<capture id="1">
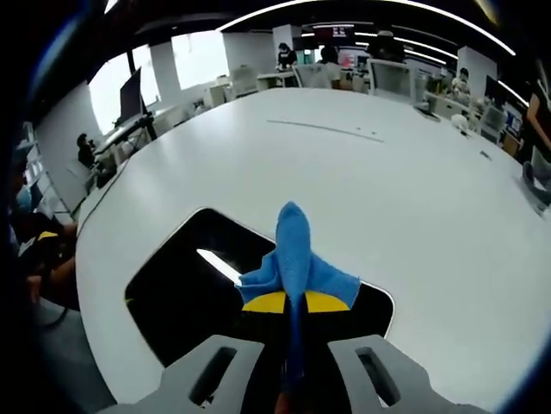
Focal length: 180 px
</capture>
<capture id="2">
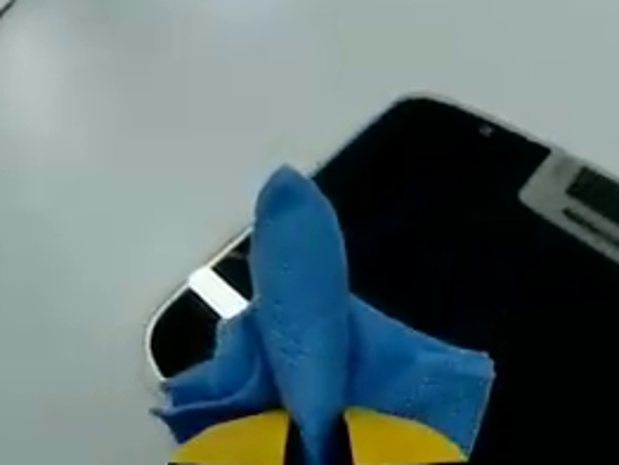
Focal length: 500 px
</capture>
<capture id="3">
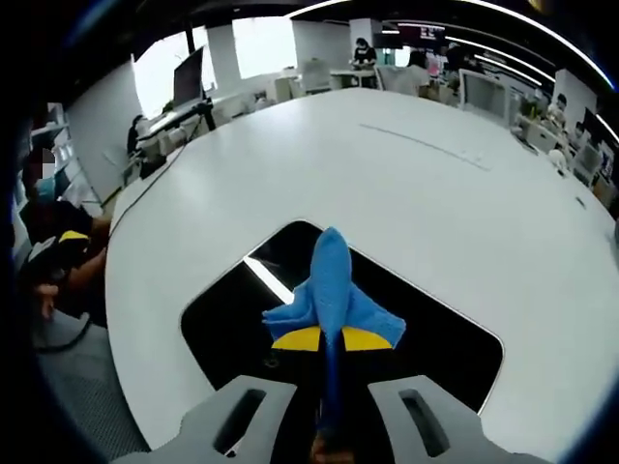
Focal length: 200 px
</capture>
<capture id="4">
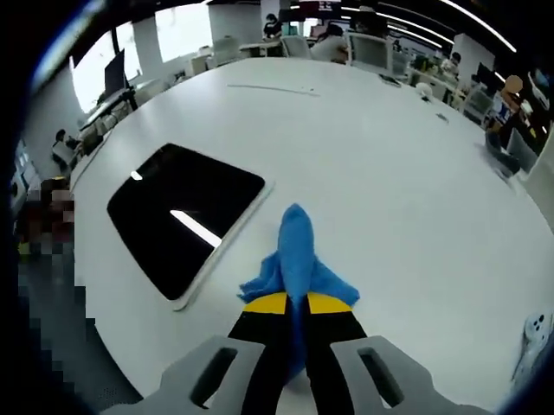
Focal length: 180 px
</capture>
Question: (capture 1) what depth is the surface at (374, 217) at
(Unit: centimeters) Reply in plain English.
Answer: Along the camera's viewing axis, the surface at (374, 217) is 17.9 cm out.

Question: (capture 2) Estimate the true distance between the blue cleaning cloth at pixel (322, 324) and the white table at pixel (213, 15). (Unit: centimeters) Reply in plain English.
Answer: The distance from the blue cleaning cloth at pixel (322, 324) to the white table at pixel (213, 15) is 26.1 cm.

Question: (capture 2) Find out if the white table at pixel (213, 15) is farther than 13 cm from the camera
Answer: yes

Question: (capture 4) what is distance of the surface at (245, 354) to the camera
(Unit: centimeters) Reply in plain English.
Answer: Measured from the camera, the surface at (245, 354) is 5.1 cm away.

